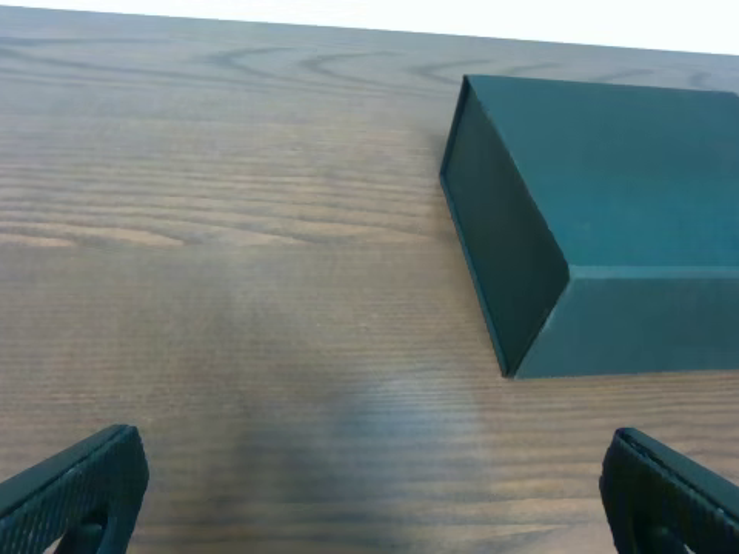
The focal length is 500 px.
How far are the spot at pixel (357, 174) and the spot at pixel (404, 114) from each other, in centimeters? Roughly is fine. 10 cm.
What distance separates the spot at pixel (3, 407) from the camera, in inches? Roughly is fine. 9 in.
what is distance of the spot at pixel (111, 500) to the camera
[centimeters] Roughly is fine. 8 cm.
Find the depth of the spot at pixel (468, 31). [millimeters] 593 mm.
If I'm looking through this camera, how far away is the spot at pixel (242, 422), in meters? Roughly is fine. 0.24 m.
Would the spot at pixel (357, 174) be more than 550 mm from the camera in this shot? No.
